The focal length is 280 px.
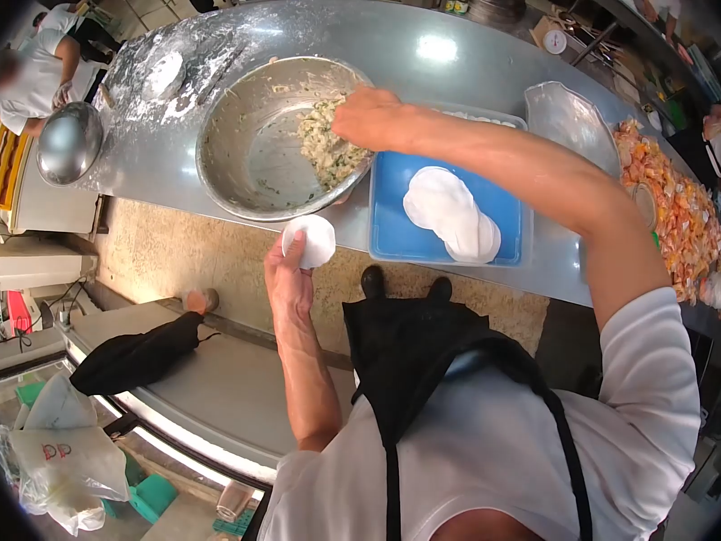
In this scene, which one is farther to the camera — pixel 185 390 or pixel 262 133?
pixel 185 390

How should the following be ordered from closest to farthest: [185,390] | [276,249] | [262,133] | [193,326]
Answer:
[276,249] → [262,133] → [185,390] → [193,326]

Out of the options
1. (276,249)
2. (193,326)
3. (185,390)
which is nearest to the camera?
(276,249)

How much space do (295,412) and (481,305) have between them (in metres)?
1.24

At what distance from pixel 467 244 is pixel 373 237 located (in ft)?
0.55

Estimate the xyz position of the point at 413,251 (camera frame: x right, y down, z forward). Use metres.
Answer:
(0.095, -0.033, 0.484)

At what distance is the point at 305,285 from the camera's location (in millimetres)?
397

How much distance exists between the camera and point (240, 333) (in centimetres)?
127.9

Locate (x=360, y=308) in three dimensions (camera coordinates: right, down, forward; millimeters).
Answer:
(0, 104, 761)

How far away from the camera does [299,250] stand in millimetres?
378

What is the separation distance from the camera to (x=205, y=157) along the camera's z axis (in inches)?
16.15

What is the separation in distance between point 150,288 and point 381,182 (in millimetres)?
1896

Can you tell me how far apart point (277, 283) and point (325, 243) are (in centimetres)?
9.0

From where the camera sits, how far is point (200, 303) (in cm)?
130.8

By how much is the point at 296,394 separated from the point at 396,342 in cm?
20.1

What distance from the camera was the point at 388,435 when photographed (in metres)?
0.22

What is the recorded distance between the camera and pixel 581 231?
0.20 metres

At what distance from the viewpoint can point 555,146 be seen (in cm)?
18.4

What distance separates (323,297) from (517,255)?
1.08 m

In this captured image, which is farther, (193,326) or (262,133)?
(193,326)

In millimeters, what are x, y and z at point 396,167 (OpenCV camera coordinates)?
(64, -186, 476)

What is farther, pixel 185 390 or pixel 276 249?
pixel 185 390

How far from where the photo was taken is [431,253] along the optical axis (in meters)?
0.48
